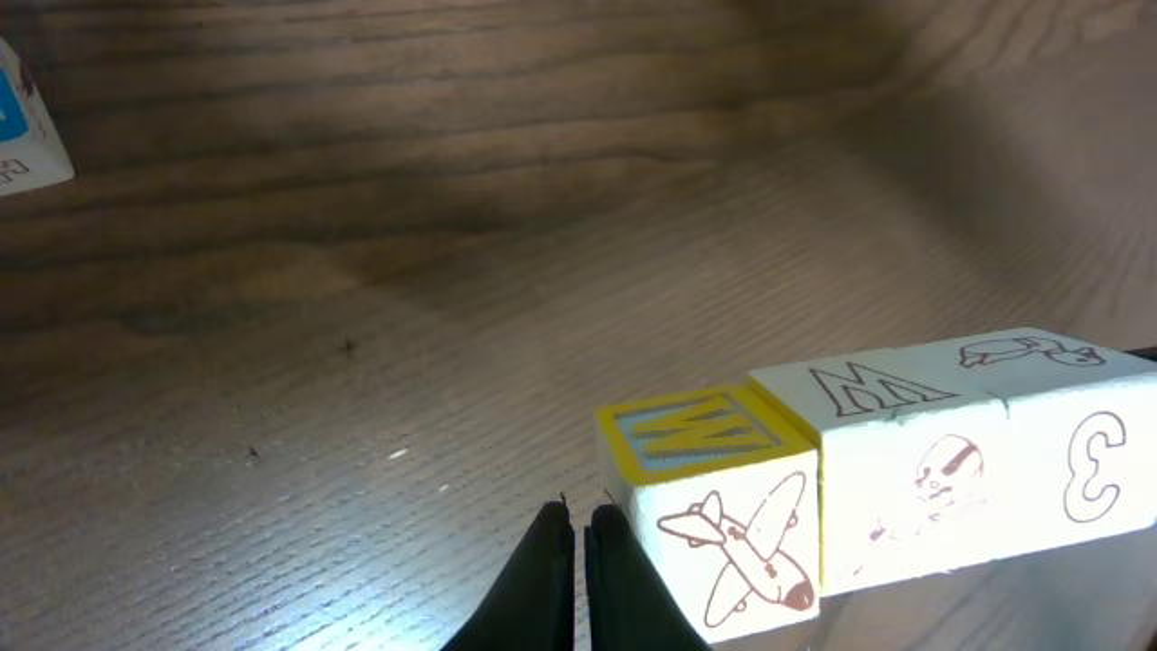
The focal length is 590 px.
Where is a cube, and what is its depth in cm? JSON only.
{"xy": [978, 433], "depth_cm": 8.8}
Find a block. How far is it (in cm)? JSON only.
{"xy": [709, 460], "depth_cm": 8.6}
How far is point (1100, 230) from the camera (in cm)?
39.8
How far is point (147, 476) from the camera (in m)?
0.148
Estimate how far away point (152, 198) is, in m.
0.153
